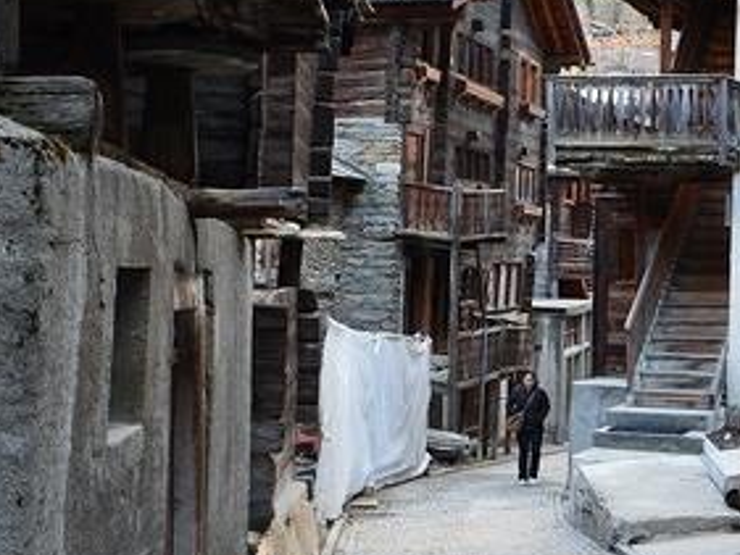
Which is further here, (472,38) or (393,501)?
(472,38)

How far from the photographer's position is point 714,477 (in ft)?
55.1

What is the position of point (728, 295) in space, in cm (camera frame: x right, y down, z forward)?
(529, 29, 2244)

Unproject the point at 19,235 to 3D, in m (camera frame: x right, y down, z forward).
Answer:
(-0.92, -0.12, 4.21)

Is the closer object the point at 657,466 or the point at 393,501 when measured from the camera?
the point at 657,466

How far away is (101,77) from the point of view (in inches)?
285

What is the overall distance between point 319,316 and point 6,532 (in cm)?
1410

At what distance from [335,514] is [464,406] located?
15851mm

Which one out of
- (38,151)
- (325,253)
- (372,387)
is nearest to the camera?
(38,151)

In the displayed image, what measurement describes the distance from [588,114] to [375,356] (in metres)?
4.95

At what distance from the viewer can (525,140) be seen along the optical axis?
39.5 meters

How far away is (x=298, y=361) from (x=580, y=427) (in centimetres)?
774

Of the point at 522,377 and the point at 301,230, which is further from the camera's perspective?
the point at 522,377

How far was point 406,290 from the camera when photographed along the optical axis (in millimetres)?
31496

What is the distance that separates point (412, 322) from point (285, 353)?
17743 millimetres

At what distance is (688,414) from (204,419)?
42.2 ft

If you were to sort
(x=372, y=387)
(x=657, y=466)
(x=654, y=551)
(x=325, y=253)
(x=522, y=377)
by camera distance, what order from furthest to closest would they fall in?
(x=522, y=377) → (x=325, y=253) → (x=372, y=387) → (x=657, y=466) → (x=654, y=551)

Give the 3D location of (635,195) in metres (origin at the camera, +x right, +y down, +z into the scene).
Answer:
(4.12, -1.26, 23.63)

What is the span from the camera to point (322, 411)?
18952 mm

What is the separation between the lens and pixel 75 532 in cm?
489

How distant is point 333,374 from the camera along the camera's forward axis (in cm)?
1958

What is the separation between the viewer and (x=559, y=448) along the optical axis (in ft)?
125

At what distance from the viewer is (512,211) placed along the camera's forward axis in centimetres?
3862
